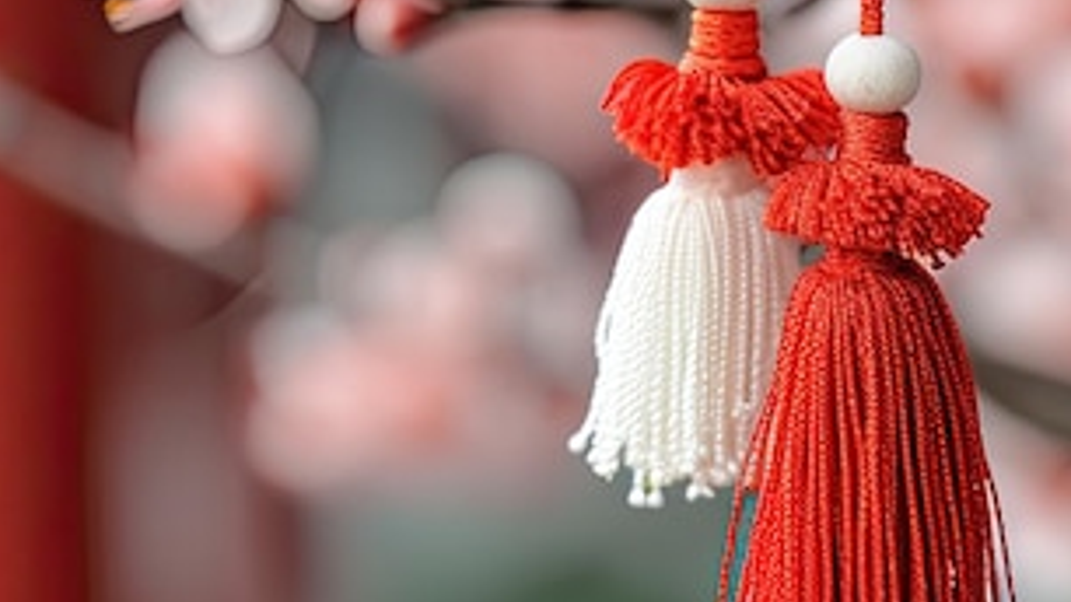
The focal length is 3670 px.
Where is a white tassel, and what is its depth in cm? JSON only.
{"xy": [687, 334], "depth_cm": 35.4}
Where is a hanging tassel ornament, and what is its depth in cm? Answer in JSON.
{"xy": [869, 313], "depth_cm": 33.9}
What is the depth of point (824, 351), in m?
0.339
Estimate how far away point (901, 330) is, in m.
0.339
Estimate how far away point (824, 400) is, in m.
0.338
